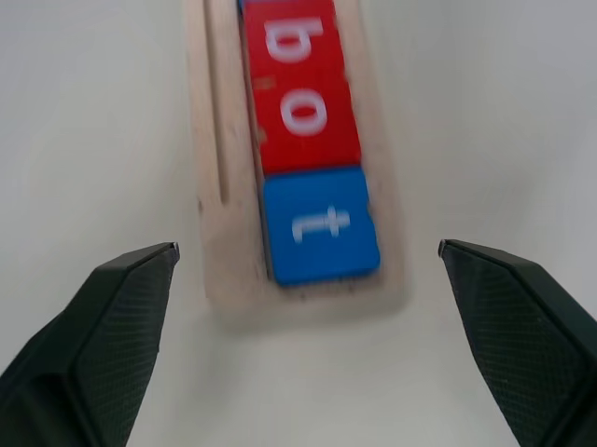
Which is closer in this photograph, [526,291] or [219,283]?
[526,291]

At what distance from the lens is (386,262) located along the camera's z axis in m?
0.12

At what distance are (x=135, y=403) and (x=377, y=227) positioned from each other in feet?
0.27

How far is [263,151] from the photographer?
0.11 meters

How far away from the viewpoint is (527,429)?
6.7 centimetres

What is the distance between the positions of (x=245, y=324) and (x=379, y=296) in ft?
0.14

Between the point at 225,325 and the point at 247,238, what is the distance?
0.096ft

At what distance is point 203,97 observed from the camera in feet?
0.39

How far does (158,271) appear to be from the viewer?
0.09 m

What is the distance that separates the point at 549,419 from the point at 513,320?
1.7 centimetres

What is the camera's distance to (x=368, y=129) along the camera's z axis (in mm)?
123

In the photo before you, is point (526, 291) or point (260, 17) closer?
point (526, 291)

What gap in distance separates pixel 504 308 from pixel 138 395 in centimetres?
7.6

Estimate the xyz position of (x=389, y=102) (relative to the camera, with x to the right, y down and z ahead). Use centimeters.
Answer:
(3.4, -4.3, 13.2)

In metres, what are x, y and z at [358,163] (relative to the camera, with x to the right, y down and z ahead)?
(0.020, -0.018, 0.111)

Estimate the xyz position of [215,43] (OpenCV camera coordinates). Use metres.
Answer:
(-0.026, -0.060, 0.123)

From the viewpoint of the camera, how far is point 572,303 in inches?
2.52

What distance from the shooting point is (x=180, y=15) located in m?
0.14

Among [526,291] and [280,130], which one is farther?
[280,130]

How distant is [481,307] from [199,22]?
0.400 feet

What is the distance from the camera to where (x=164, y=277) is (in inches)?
3.59
